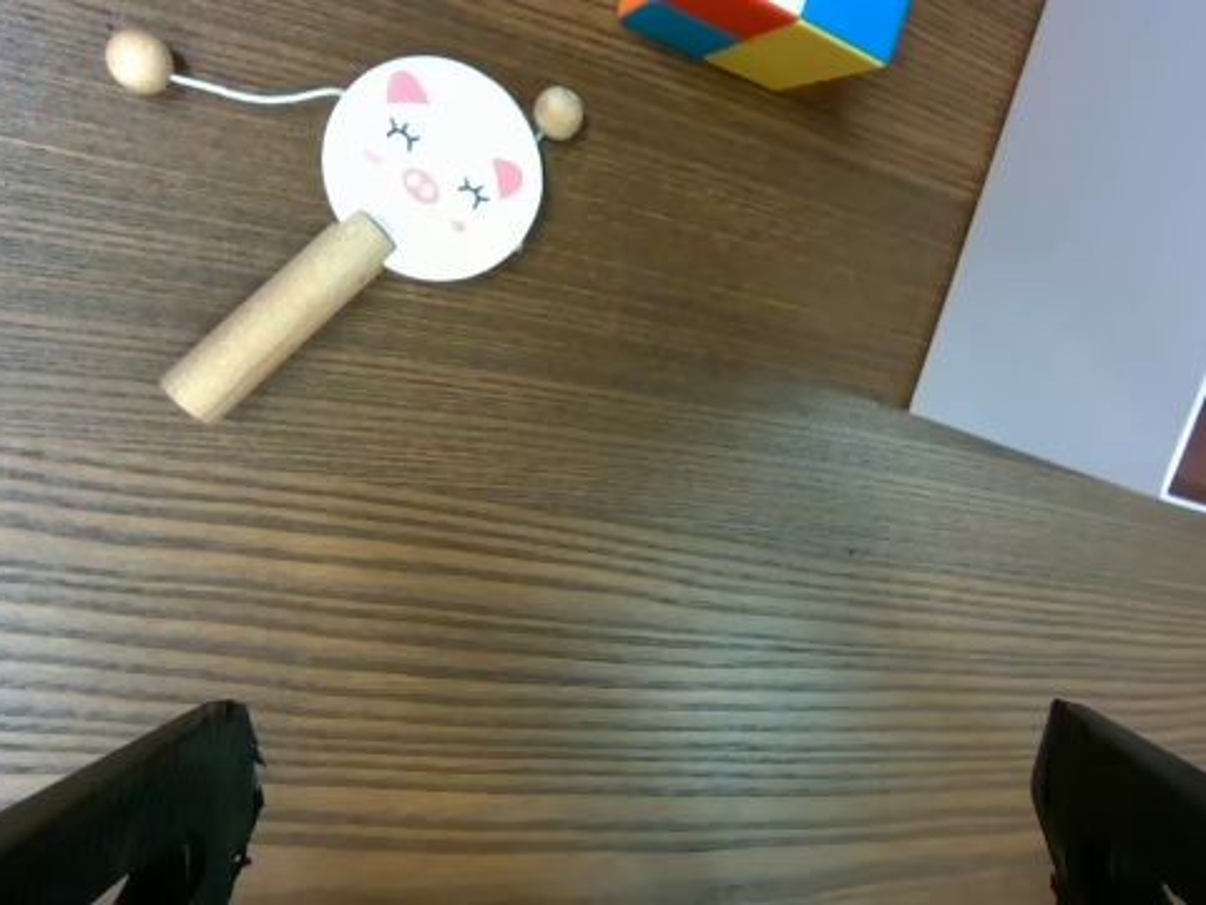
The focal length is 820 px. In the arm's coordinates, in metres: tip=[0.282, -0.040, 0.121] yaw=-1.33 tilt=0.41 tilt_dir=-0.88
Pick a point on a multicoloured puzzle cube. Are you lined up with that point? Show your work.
Multicoloured puzzle cube: pixel (790, 41)
Going straight down, the gripper lands at: (458, 445)
Error right in the picture ≈ 0.073 m
Error up in the picture ≈ 0.097 m
Picture right, in the arm's axes = (cos(yaw), sin(yaw)) = (cos(-1.33), sin(-1.33)) = (0.238, -0.971)
Picture up, in the arm's axes = (-sin(yaw), cos(yaw)) = (0.971, 0.238)
Move = error right · picture right + error up · picture up = 0.073 · (0.238, -0.971) + 0.097 · (0.971, 0.238) = (0.112, -0.048) m
Target = tip + move = (0.282, -0.040) + (0.112, -0.048) = (0.394, -0.088) m
Length of the move = √(0.112² + (-0.048)²) = 0.122 m
Lined up (within 0.02 m)? 0.122 ≥ 0.02, so no
